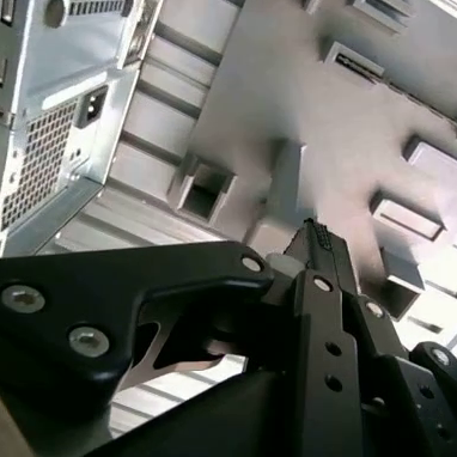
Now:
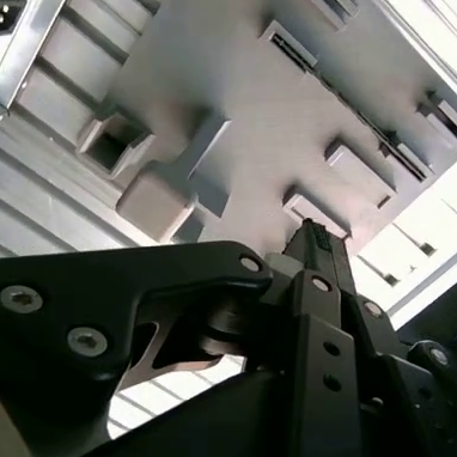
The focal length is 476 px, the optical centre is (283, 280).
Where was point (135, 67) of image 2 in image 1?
[209, 118]
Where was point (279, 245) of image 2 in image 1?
[374, 252]
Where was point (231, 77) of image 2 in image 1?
[300, 104]
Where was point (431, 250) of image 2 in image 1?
out of view
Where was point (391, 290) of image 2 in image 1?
out of view
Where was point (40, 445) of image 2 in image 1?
on the gripper
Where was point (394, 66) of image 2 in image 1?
out of view
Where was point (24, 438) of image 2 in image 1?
on the gripper
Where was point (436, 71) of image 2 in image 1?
out of view
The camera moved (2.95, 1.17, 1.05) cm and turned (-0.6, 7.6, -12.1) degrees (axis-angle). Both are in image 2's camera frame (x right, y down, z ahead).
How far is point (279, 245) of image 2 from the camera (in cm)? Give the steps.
Match in image 1: (374, 252)
Lens distortion: small
With the camera's turn undone = (374, 252) rotated by (0.6, -7.6, 12.1) degrees = (315, 260)
Disparity in x = 315 - 279 = 36 px
Pixels from centre = 315 - 283 = 32 px
Depth = (focal length · move right - pixels from centre · move ahead) / disparity = (476 · 2.95 - 32 · 1.05) / 36 = (1404.2 - 33.6) / 36 = 1370.6 / 36 = 38.1 cm
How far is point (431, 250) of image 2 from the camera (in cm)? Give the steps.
Match in image 1: out of view, so can't triangulate
Depth by eye ≈ 38.9 cm
